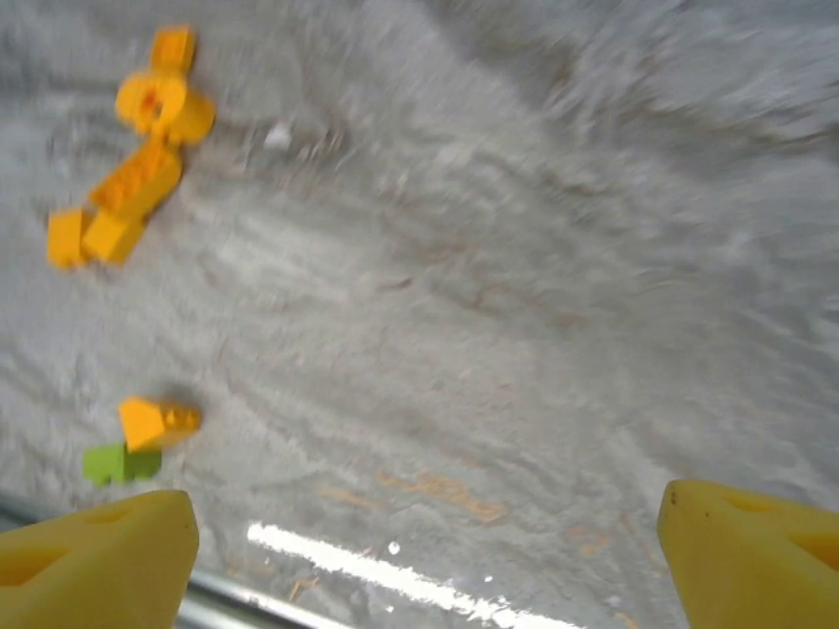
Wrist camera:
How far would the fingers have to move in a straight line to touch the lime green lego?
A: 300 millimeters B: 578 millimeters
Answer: A
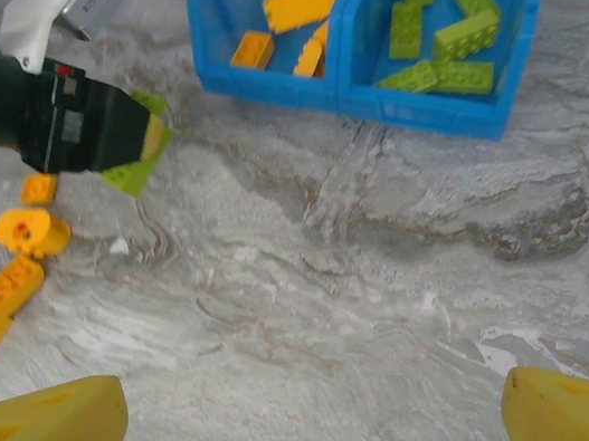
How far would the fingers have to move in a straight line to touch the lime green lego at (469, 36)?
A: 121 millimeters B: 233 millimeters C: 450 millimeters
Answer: C
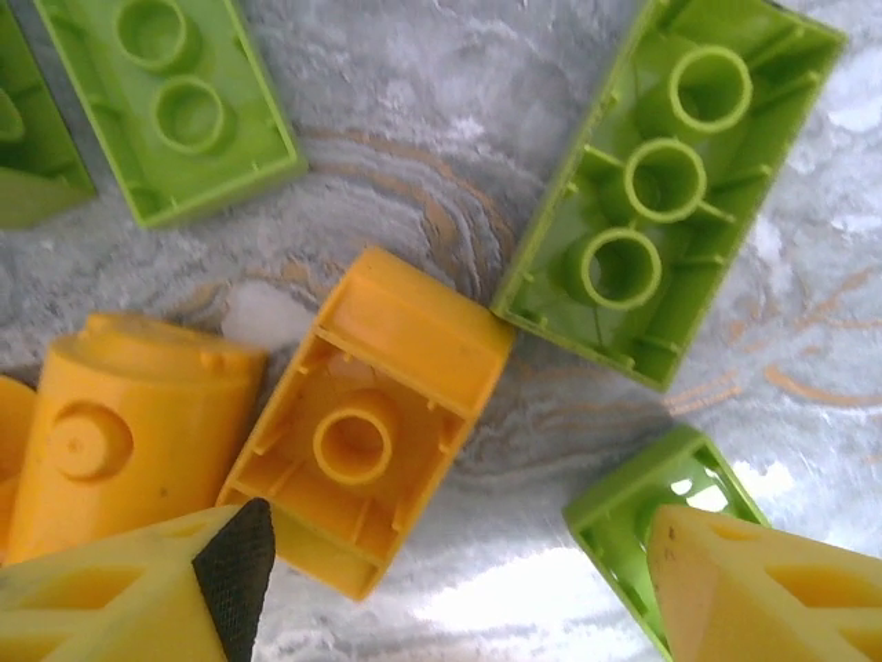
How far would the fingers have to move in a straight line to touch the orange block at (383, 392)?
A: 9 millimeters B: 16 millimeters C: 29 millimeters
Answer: C
